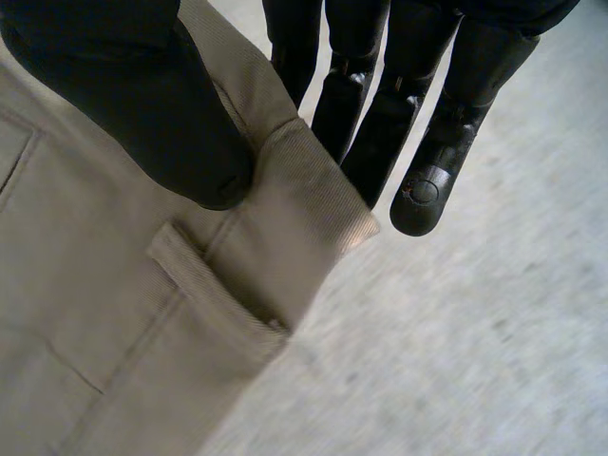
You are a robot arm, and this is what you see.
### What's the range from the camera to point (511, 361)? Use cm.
57.4 centimetres

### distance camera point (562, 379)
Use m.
0.579 metres

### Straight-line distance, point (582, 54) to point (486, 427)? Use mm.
827 millimetres

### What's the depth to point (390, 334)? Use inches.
21.8 inches

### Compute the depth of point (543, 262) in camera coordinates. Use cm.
64.4 centimetres

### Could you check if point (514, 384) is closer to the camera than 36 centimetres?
No

